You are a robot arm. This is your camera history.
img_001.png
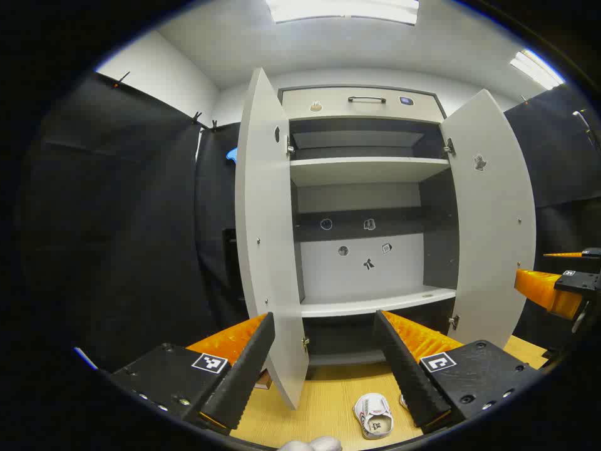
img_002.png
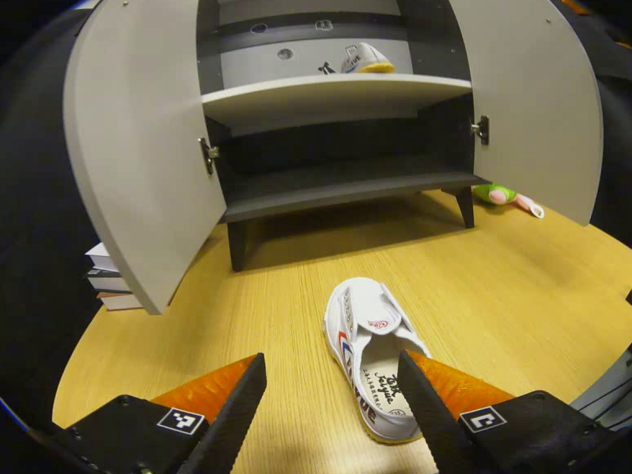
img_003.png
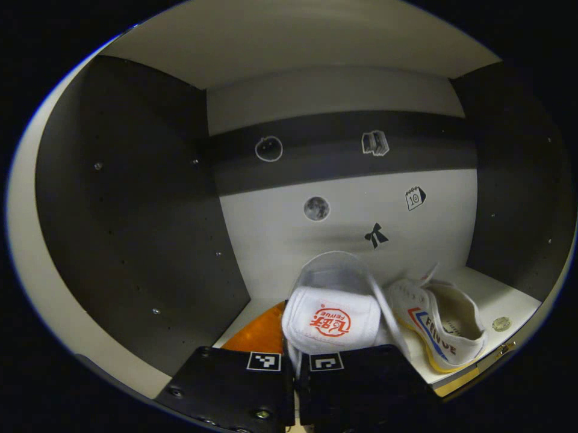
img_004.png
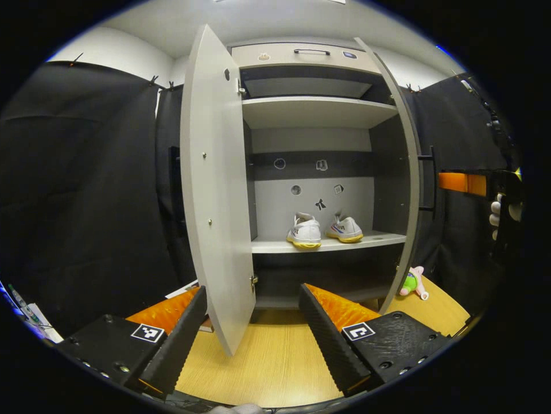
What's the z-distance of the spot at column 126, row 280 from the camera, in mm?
Maybe 605 millimeters.
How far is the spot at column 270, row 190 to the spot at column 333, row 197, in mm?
Approximately 253 millimeters.
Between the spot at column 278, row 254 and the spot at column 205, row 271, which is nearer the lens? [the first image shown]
Pretty sure it's the spot at column 278, row 254.
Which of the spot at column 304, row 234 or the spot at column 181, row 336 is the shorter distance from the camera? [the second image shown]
That would be the spot at column 181, row 336.
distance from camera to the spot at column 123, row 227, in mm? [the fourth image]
Somewhere near 628 millimeters.
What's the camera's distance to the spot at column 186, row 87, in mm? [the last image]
Roughly 157 millimeters.
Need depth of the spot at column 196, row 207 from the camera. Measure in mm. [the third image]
The camera is 252 millimeters from the spot at column 196, row 207.
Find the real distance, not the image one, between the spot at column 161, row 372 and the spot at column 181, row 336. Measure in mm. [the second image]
Somewhere around 75 millimeters.
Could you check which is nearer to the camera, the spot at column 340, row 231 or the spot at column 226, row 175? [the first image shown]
the spot at column 340, row 231
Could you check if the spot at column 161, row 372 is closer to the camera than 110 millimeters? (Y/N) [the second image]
N.
